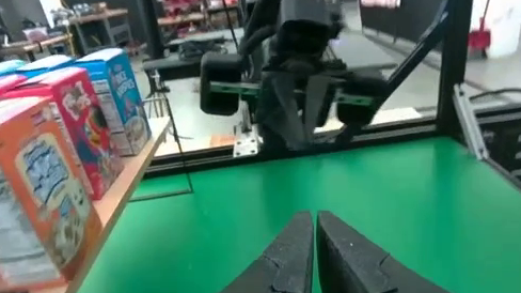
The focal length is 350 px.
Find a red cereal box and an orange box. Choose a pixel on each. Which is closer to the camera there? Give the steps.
Red cereal box: pixel (64, 86), depth: about 32.3 cm
Orange box: pixel (10, 183), depth: about 20.9 cm
Comparison: 20.9 < 32.3
Answer: orange box
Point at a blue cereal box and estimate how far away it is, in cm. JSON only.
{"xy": [107, 63], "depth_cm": 39.6}
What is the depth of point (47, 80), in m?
0.315
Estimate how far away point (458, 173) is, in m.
0.583
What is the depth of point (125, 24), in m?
5.235
